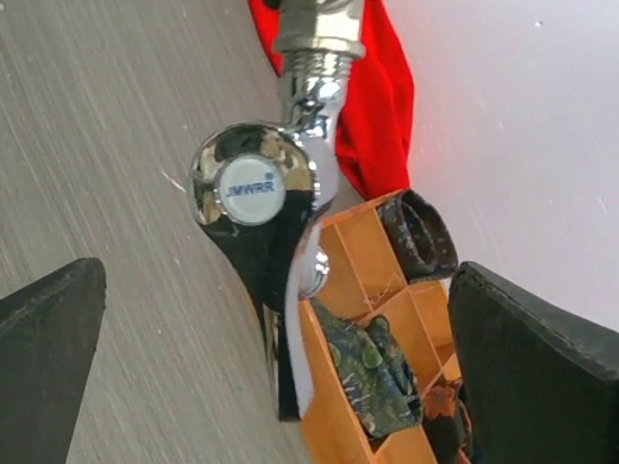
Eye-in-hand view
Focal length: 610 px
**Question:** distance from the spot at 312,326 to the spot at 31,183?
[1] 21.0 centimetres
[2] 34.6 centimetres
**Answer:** [1] 21.0 centimetres

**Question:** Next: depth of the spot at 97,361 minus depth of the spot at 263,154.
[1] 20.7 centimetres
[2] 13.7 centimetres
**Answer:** [1] 20.7 centimetres

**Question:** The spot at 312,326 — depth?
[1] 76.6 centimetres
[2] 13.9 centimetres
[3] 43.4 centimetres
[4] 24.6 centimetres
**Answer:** [3] 43.4 centimetres

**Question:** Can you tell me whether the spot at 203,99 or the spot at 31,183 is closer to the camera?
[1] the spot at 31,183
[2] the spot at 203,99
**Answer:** [1] the spot at 31,183

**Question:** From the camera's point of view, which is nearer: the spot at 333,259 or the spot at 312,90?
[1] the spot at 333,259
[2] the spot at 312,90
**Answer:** [2] the spot at 312,90

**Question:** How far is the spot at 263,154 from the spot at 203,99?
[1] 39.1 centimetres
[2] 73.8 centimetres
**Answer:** [1] 39.1 centimetres

